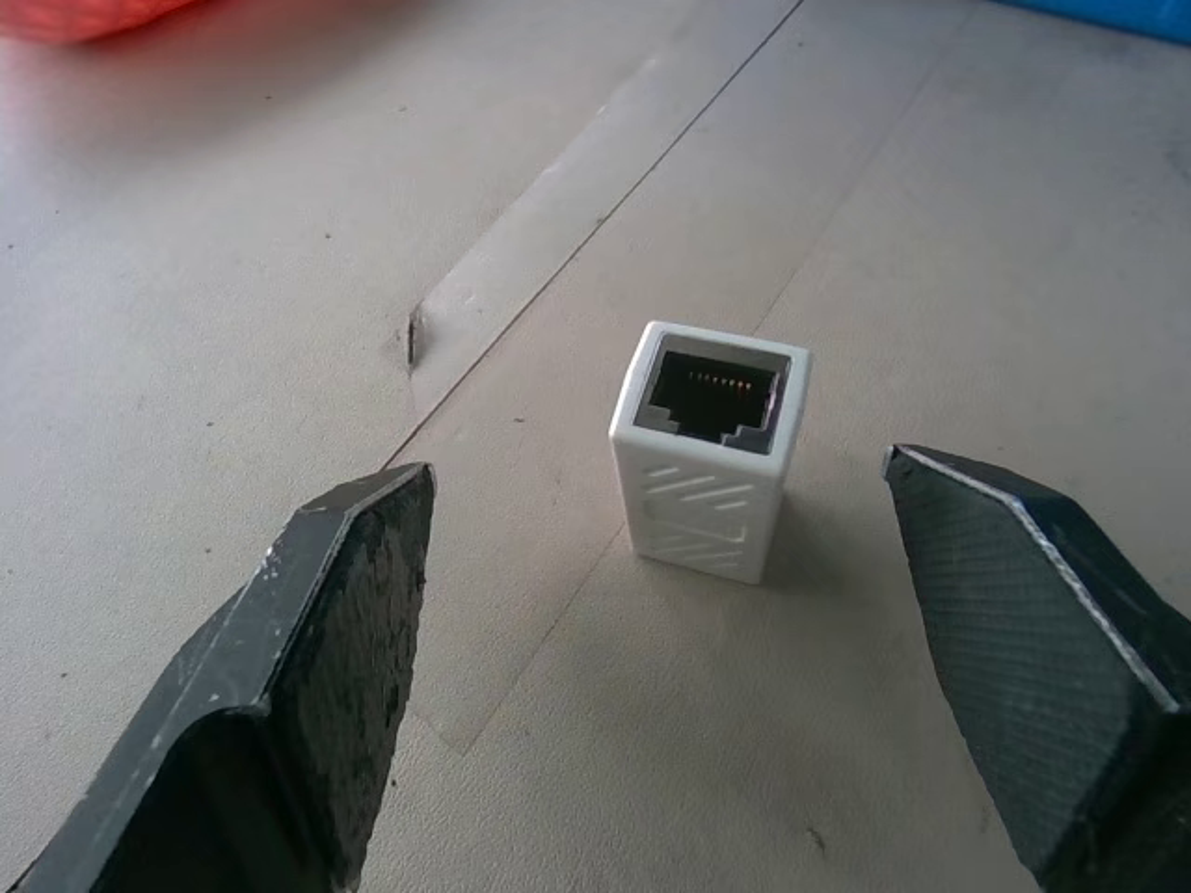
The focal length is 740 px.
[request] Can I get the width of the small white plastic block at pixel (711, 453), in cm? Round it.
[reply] 2 cm
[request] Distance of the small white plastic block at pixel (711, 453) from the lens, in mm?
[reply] 92 mm
